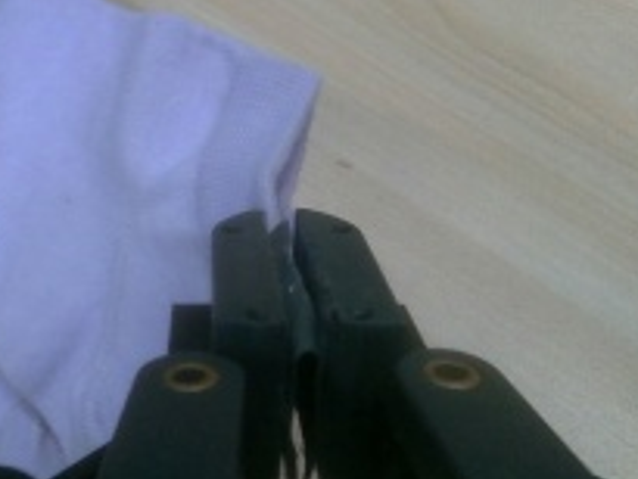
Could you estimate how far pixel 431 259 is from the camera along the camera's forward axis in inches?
6.71

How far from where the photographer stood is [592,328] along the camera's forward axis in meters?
0.16

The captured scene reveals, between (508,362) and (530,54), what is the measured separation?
0.277ft

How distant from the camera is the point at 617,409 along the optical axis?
0.16 m

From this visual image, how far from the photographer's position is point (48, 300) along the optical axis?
0.427ft

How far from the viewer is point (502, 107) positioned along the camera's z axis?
18.5cm

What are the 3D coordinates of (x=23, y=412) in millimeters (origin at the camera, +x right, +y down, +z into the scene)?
(-59, 35, 129)

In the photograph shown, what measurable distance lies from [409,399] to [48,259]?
0.09 metres

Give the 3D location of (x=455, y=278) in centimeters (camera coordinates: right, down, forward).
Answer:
(3.2, 0.9, 16.8)

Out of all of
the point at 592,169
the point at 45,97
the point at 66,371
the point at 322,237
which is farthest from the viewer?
the point at 592,169

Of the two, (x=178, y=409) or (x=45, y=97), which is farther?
(x=45, y=97)

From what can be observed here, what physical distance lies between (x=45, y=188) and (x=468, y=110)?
11.0 cm

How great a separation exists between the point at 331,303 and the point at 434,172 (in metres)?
0.11

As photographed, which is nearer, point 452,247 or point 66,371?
point 66,371

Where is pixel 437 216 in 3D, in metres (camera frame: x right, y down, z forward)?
(0.029, -0.006, 0.174)

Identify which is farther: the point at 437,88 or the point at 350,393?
the point at 437,88

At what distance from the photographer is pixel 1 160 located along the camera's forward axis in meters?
0.15

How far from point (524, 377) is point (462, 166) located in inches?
2.13

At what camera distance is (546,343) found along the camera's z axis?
162mm

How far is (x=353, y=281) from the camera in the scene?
3.26 inches

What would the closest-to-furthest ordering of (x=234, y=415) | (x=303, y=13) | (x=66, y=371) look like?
(x=234, y=415) → (x=66, y=371) → (x=303, y=13)

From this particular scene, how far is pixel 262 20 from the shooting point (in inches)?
7.86

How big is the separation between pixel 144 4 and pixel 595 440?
169 millimetres
